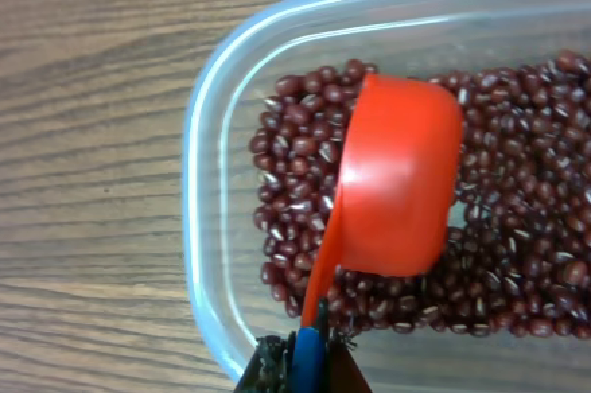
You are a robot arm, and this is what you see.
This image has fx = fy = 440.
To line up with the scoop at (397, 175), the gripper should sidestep right.
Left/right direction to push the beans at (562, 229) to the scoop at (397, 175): left.
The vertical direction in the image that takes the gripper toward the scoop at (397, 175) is up.
